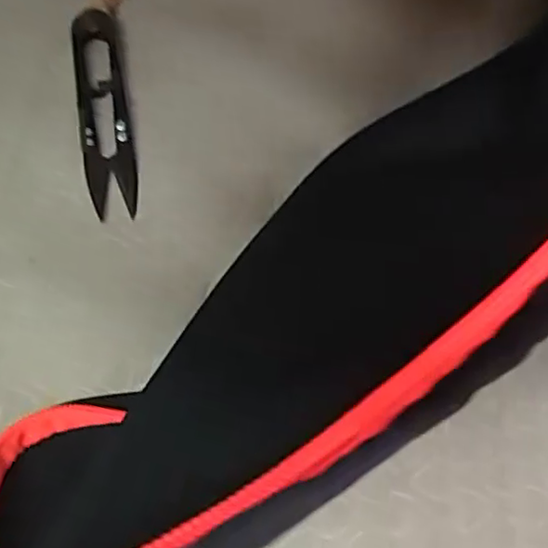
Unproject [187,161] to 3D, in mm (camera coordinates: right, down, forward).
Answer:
(-37, -48, 275)

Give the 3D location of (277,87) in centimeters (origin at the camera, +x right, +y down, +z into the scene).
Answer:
(0.1, -8.2, 28.6)

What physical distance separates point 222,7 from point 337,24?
0.055 metres

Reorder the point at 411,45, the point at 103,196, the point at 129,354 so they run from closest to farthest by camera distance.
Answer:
1. the point at 129,354
2. the point at 103,196
3. the point at 411,45

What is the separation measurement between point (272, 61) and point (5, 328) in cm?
16.0

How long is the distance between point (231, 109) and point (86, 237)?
8.2 centimetres

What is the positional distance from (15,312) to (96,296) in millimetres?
31

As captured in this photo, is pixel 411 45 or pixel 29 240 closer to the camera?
pixel 29 240

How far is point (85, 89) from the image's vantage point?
0.949ft

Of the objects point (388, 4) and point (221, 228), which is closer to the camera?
point (221, 228)

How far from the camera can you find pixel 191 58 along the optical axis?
0.949ft

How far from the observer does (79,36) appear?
29.9cm

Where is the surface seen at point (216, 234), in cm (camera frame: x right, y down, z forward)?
(-2.3, -1.6, 26.5)

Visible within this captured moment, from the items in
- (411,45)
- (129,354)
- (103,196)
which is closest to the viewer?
(129,354)

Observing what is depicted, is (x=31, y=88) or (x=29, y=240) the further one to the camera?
(x=31, y=88)

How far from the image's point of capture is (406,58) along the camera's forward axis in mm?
295

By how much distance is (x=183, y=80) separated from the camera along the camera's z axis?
287 millimetres

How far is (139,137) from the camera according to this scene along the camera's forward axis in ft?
0.922

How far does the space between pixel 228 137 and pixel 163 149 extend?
0.028 meters

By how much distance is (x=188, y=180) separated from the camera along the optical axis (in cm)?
27.3

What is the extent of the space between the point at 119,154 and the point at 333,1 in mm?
130

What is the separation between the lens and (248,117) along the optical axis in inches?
11.00

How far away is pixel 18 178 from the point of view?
267 mm
